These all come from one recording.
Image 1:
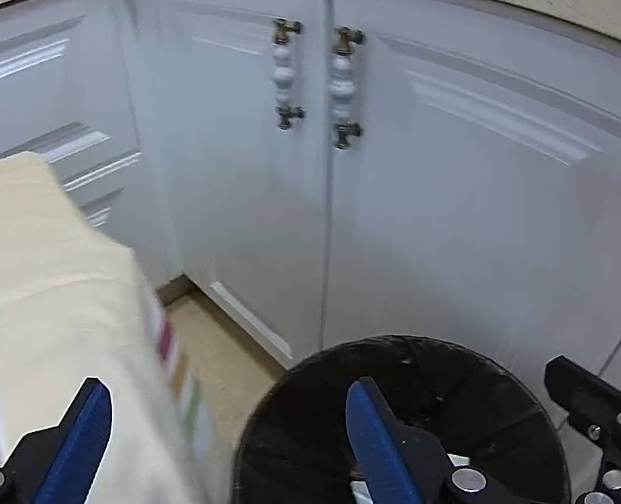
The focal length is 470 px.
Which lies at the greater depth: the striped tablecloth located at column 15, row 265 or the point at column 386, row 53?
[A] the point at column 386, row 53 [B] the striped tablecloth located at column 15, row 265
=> [A] the point at column 386, row 53
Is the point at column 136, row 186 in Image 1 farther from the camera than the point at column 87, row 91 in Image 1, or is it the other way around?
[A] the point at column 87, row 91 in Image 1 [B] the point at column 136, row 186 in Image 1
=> [B] the point at column 136, row 186 in Image 1
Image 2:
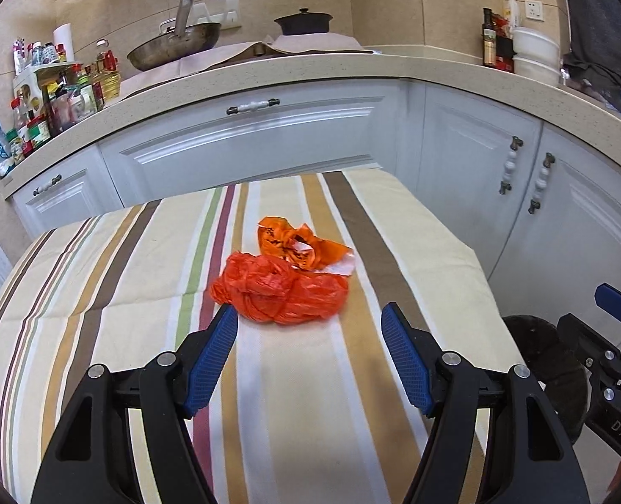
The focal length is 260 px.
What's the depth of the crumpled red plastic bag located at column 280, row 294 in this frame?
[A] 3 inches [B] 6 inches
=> [B] 6 inches
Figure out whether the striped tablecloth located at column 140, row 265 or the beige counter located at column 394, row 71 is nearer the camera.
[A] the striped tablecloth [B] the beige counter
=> [A] the striped tablecloth
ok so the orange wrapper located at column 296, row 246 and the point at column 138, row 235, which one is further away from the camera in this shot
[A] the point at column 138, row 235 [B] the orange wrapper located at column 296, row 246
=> [A] the point at column 138, row 235
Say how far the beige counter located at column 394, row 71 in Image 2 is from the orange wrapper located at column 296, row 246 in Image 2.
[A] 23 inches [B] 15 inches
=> [A] 23 inches
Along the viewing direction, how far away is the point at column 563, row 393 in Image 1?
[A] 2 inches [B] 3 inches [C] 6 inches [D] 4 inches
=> [C] 6 inches
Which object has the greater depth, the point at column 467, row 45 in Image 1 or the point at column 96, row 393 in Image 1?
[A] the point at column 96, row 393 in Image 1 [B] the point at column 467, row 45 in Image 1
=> [B] the point at column 467, row 45 in Image 1
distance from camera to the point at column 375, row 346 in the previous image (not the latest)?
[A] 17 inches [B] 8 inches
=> [A] 17 inches
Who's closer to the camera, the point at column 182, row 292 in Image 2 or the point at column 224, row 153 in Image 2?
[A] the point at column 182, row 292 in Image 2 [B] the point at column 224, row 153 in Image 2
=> [A] the point at column 182, row 292 in Image 2
